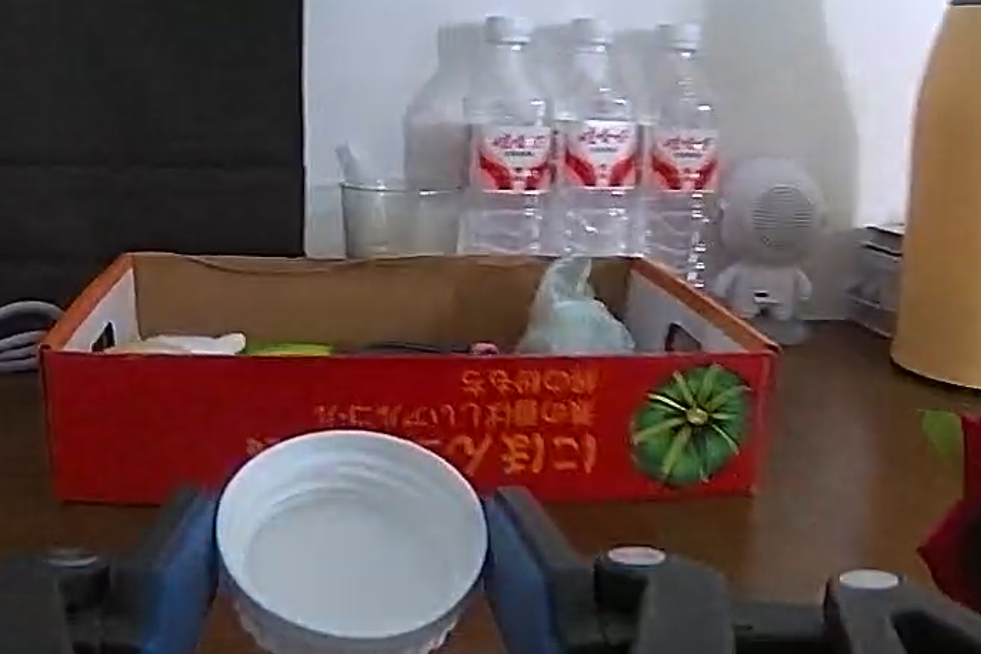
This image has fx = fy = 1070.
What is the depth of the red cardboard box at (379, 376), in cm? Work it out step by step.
Real span ≈ 31.7 cm
Edges: (45, 378), (773, 374)
Span in the image = √((773 - 45)² + (378 - 374)²) = 728 px
Distance = focal length · real span / span in the image = 1070 · 31.7 / 728 = 46.6 cm
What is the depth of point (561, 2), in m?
0.761
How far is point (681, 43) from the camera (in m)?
0.735
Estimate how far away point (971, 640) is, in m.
0.078
